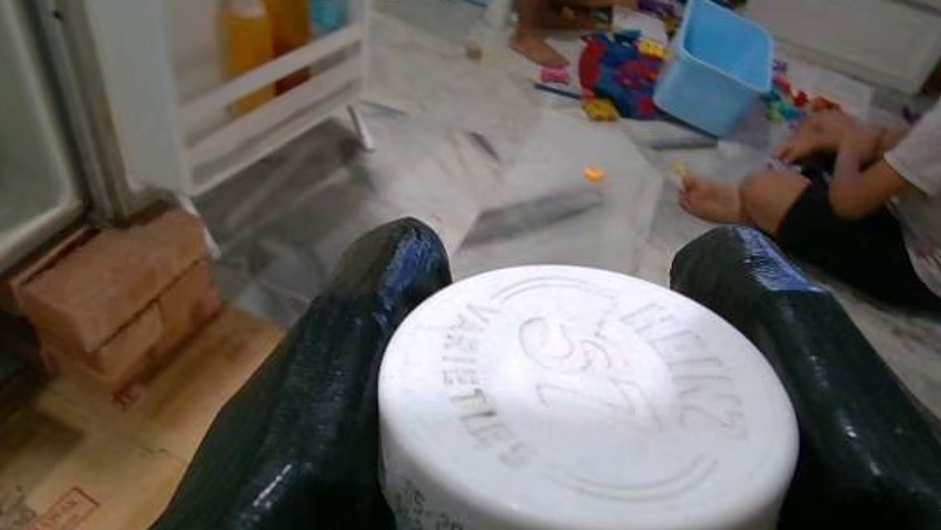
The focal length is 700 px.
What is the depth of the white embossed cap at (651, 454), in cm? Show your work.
Real size ≈ 3.5 cm
Edge pixels: (380, 454), (798, 454)
Size in pixels = 798 - 380 = 418 px
Distance = focal length * real size / size in pixels = 700 * 3.5 / 418 = 5.9 cm
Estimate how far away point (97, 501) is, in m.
0.81
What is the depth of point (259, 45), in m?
0.88
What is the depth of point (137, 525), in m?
0.80
